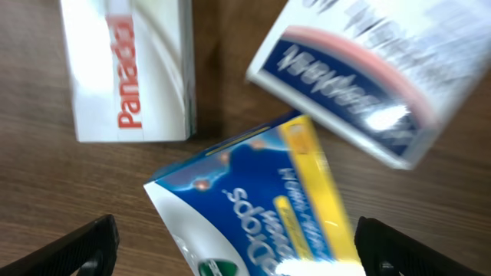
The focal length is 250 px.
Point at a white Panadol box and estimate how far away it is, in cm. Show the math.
Position in the image: (130, 52)
Edge pixels: (70, 70), (193, 70)
Span in the image = 193 - 70 = 123 px
Real span ≈ 5.5 cm
Distance from the camera = focal length × real span / span in the image = 250 × 5.5 / 123 = 11.2 cm
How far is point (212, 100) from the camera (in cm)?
13.5
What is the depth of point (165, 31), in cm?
10.9
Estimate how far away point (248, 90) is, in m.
0.135
